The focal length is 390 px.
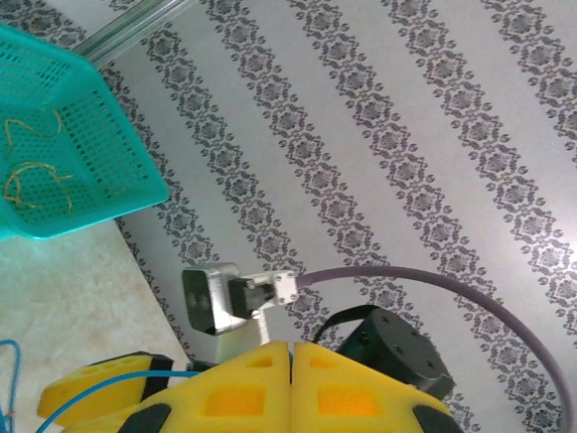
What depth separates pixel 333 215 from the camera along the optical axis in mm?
689

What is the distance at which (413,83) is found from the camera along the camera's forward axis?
658mm

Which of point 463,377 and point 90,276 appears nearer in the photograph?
point 90,276

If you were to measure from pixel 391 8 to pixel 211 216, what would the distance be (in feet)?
1.56

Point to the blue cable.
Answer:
[100, 383]

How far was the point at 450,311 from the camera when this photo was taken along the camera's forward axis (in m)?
0.67

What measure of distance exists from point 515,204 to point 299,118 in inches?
15.37

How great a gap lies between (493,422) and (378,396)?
2.493ft

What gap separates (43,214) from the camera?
1.671 feet

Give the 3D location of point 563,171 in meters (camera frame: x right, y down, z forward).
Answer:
(0.445, -0.073, 0.627)

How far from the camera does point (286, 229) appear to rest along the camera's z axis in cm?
70.3

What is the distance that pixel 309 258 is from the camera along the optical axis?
699 millimetres

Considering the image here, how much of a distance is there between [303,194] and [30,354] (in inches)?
17.96

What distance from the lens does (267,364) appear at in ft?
0.26

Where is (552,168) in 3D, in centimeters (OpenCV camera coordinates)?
(42.8, -7.8, 62.9)

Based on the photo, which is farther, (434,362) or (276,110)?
(276,110)

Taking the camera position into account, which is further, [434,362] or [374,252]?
[374,252]

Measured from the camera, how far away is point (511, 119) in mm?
635
